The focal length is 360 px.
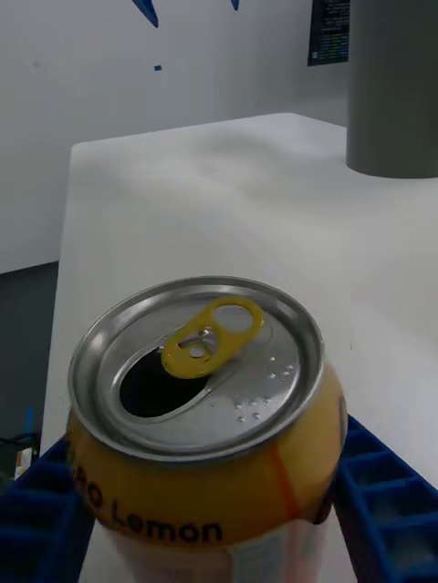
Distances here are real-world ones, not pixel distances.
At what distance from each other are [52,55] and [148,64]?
40.6cm

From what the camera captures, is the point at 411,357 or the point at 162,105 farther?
the point at 162,105

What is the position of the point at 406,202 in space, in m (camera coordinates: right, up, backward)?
(0.242, 0.116, -0.450)

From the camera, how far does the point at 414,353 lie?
0.239 metres

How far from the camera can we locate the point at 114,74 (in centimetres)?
160.9

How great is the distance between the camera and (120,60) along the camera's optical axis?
1.589m

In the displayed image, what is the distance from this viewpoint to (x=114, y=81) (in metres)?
1.624

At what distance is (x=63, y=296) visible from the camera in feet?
1.137

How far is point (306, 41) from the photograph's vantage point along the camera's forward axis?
5.545ft

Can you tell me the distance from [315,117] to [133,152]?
4.819 feet

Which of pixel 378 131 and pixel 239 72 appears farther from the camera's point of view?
pixel 239 72

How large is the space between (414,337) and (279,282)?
11.6 cm

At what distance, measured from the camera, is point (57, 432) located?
215 millimetres

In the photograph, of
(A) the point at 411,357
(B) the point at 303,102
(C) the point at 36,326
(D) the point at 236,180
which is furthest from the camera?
(B) the point at 303,102

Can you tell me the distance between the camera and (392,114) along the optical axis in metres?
0.472

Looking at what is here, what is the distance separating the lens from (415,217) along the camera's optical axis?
0.413m

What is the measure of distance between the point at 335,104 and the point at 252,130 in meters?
1.300

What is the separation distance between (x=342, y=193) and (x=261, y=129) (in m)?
0.482

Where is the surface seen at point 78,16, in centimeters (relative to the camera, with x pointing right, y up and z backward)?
(-56.8, 115.9, -147.5)

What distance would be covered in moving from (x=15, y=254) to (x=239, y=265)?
1.897m

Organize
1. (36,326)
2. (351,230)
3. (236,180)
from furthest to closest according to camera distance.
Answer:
(36,326) > (236,180) > (351,230)

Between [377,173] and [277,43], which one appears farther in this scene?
[277,43]

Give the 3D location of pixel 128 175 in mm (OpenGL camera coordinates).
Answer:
(-160, 220, -659)
